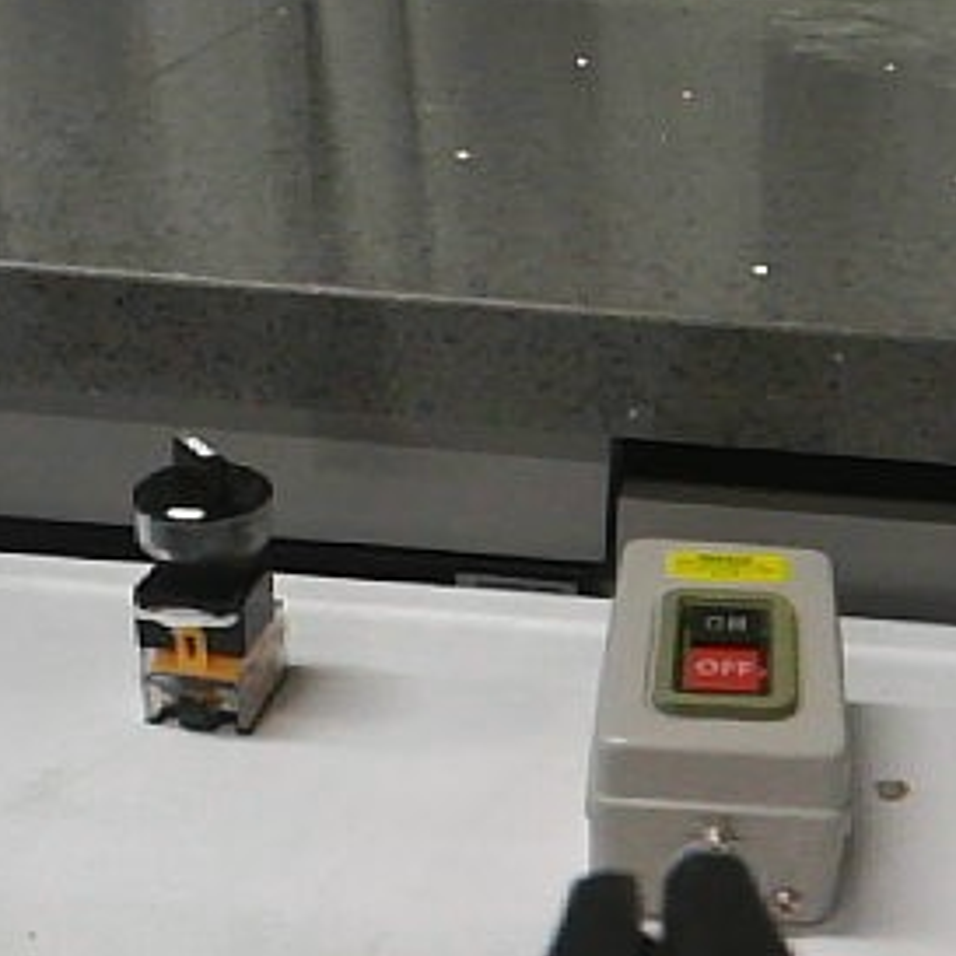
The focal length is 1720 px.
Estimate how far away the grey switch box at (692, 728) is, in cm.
38.0
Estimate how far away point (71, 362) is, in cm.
50.6
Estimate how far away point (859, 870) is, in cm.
41.9
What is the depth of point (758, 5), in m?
0.964
